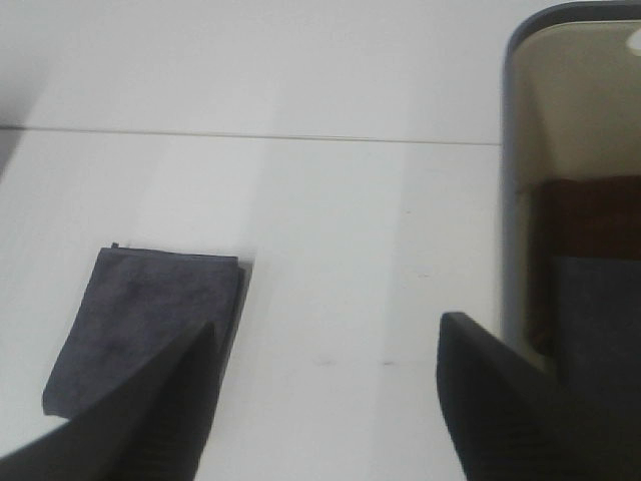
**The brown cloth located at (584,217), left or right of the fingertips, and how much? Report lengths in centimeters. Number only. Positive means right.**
23.4

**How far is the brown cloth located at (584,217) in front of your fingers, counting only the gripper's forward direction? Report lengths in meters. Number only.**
0.303

